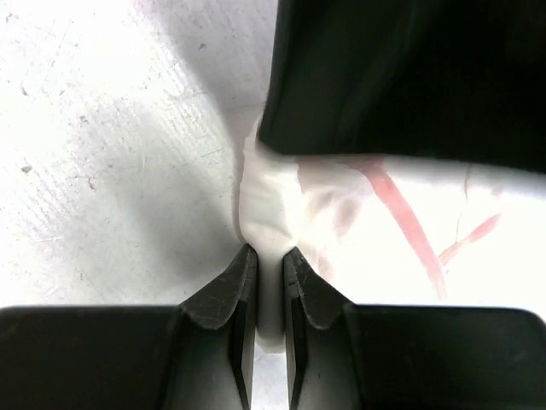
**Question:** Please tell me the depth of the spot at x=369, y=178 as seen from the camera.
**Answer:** 15.9 cm

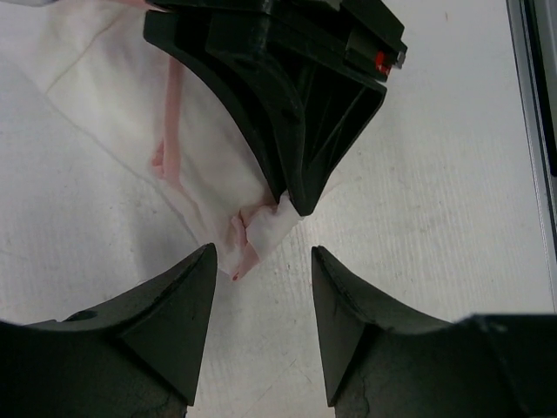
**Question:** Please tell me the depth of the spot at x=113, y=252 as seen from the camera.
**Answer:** 19.4 cm

